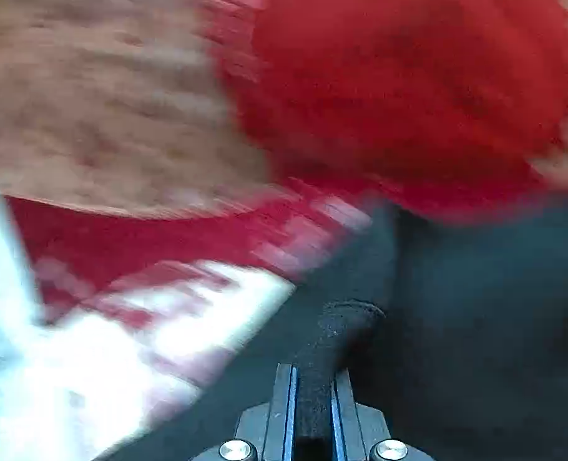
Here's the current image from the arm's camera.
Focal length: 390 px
At what distance from the camera does the spot at (x=296, y=18) appear (cm)? A rough figure will do.
31

Where along the depth axis is the spot at (x=236, y=10), counting from the camera (cm)? A rough figure will do.
33

Which sits closer to the camera, the spot at (x=183, y=333) or the spot at (x=65, y=204), in this frame?
spot at (x=183, y=333)

For this image, determine the depth of the spot at (x=81, y=301). (in cm) A rough figure will do.
28

camera to the spot at (x=124, y=60) distance pls
(in cm) A rough figure will do.
44

How far off is the spot at (x=9, y=333) from whoever took this picture (cm)? A rough figure will do.
21

What's the straight distance from the spot at (x=65, y=204) over to the spot at (x=236, y=10) (cm)? A rough figure will do.
26

